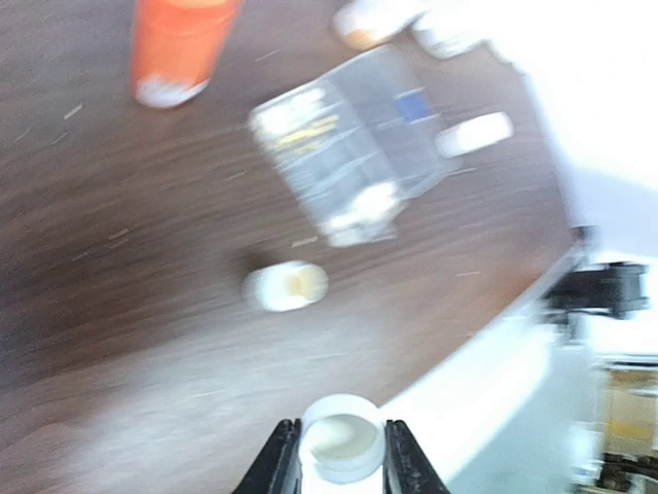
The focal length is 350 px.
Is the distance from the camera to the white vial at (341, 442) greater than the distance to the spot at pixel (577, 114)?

no

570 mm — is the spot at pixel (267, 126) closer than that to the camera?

yes

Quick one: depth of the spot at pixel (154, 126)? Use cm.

20.7 cm

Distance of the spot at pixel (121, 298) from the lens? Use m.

0.187 m

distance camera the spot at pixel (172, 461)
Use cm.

18.7 cm

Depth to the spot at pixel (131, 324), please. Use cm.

18.8 cm

